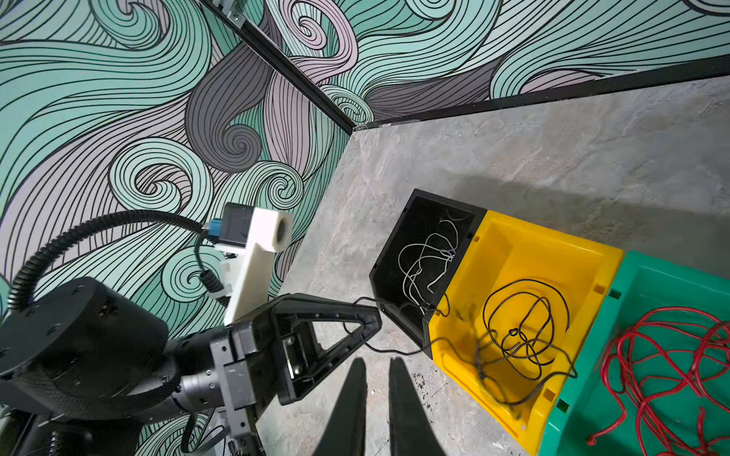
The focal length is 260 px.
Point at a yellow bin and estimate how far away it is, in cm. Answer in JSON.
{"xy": [566, 265], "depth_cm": 26.1}
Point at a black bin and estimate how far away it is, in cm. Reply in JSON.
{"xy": [422, 216], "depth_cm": 40.0}
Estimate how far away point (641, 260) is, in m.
0.19
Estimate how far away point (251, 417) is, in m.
0.16
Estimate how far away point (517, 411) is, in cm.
23.8
